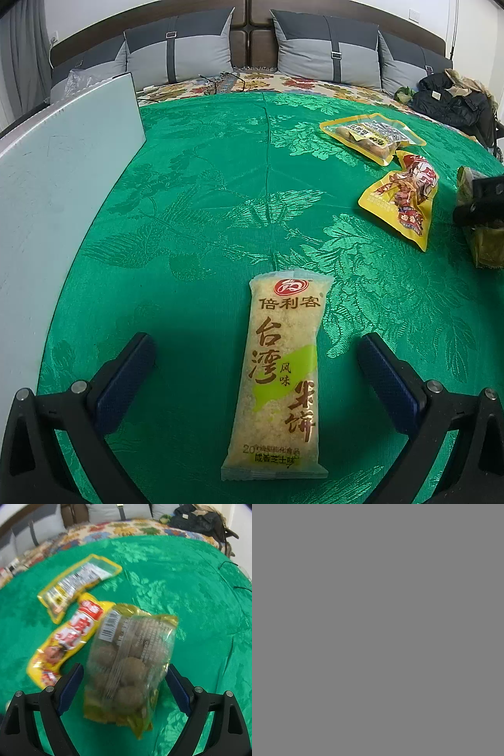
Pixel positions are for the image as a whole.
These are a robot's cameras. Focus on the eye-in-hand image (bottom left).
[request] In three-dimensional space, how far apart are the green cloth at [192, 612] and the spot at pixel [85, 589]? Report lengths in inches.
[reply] ~7.0 in
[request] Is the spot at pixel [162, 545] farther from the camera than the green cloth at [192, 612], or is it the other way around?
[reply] the spot at pixel [162, 545]
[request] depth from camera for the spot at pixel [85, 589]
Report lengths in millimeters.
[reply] ~183 mm
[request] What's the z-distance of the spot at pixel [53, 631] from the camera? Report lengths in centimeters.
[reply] ~16.9 cm
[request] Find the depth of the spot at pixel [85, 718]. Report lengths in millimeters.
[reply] ~112 mm
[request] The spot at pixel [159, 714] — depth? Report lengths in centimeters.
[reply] ~11.1 cm
